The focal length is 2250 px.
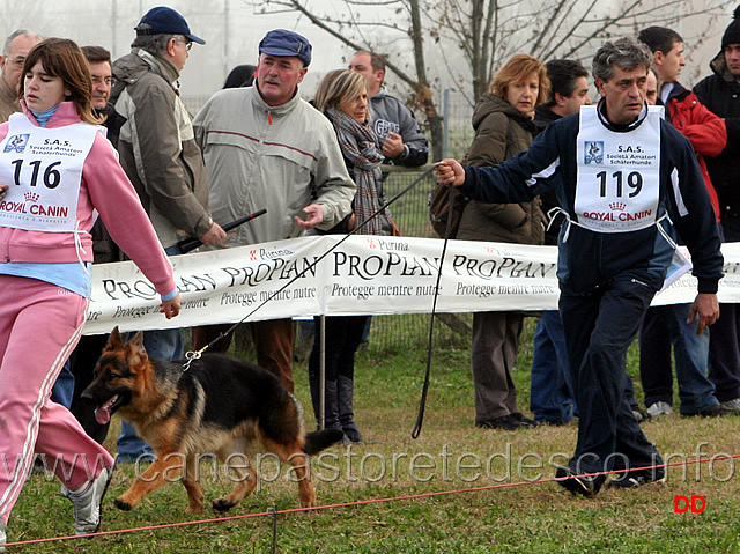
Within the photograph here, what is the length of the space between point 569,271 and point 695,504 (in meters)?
1.41

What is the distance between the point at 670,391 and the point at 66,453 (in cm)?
924

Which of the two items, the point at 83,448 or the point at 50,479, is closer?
the point at 83,448

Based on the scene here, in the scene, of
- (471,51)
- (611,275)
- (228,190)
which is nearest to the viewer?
(611,275)

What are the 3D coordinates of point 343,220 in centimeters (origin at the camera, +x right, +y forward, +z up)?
(-18, 1563, 39)

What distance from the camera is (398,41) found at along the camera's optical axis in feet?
95.7

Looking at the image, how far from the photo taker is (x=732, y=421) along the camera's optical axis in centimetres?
1689

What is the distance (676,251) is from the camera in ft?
38.9

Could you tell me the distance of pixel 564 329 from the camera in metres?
12.2

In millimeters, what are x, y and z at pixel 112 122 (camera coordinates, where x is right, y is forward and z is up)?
(-1536, 13414, 925)

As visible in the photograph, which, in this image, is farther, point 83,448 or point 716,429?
point 716,429

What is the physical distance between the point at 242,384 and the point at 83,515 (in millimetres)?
2183

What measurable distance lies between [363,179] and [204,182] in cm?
223

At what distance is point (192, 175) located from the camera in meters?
13.8

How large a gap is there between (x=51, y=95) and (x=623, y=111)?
132 inches

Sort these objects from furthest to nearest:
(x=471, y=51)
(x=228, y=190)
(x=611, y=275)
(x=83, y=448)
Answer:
(x=471, y=51)
(x=228, y=190)
(x=611, y=275)
(x=83, y=448)

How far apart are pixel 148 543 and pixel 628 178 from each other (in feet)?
10.4

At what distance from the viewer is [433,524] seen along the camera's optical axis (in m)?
10.7

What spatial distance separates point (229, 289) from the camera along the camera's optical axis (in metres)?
14.9

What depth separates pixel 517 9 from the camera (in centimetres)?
2975

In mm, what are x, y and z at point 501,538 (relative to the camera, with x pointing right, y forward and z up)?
(592, 10141, -1180)

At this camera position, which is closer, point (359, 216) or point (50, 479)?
point (50, 479)

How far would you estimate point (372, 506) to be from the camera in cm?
1137
